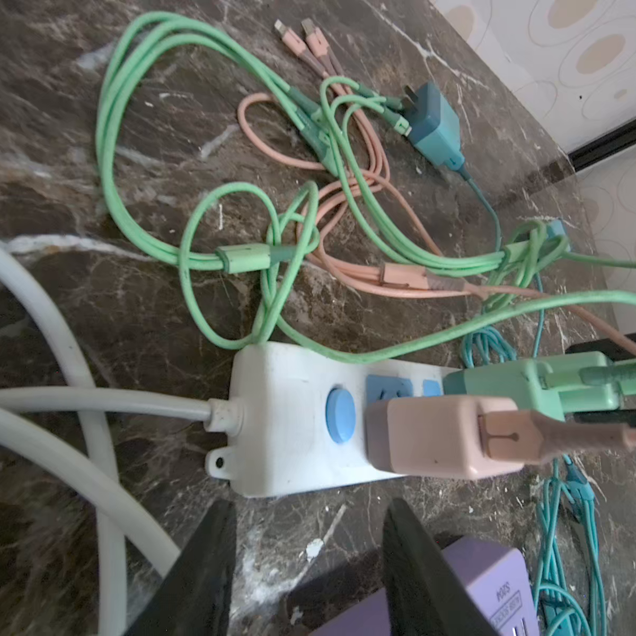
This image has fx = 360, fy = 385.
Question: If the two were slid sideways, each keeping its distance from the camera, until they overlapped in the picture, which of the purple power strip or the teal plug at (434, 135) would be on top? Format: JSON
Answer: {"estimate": "the purple power strip"}

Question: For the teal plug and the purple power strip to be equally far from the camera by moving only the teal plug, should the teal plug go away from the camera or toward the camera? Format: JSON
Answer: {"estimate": "toward the camera"}

